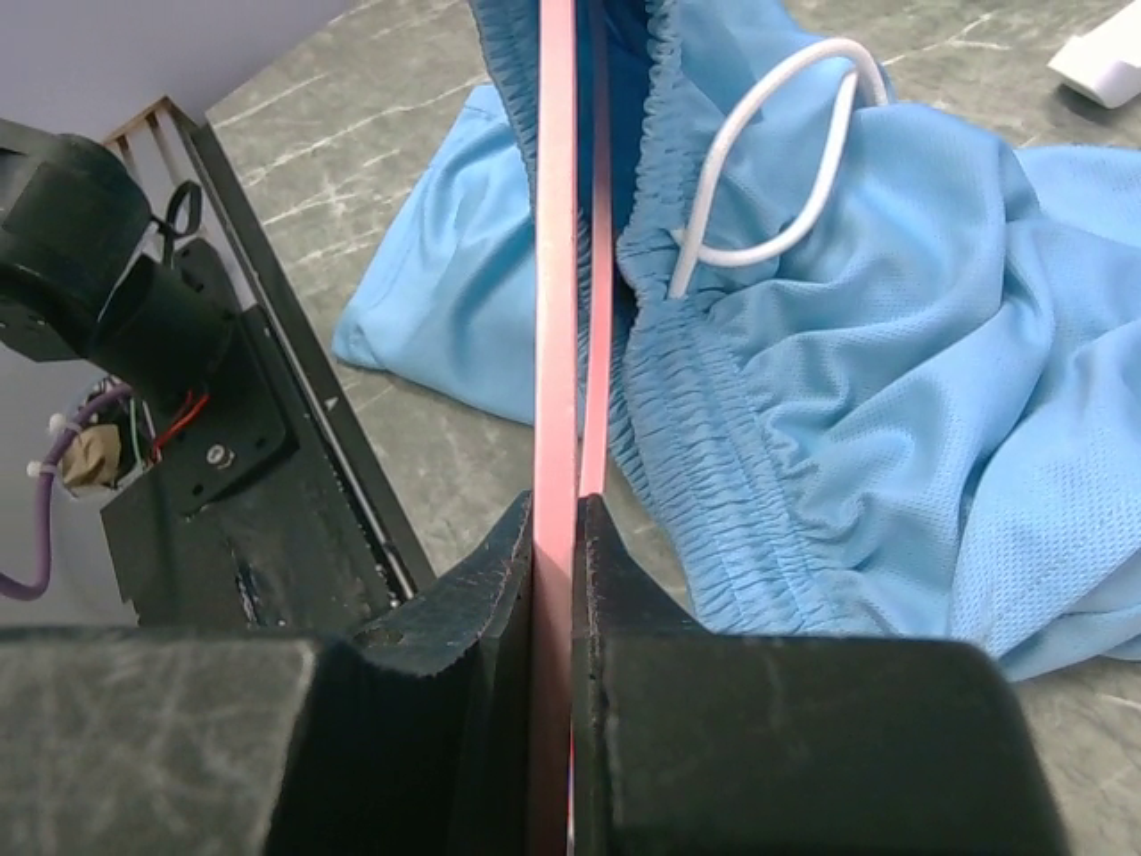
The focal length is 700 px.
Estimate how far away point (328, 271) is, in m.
0.419
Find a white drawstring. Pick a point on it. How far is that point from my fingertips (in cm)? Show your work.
Where the fingertips would meet: pixel (558, 511), depth: about 14.9 cm
White drawstring: pixel (865, 75), depth: about 26.1 cm
Forward = object depth - fingertip depth = 26.1 - 14.9 = 11.2 cm
Right of the fingertips: about 11.1 cm
Down from the fingertips: about -14.9 cm
Straight-line distance = sqrt(forward^2 + right^2 + down^2) = sqrt(11.2^2 + 11.1^2 + (-14.9)^2) = 21.7 cm
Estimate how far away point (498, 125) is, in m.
0.384
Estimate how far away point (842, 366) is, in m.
0.246
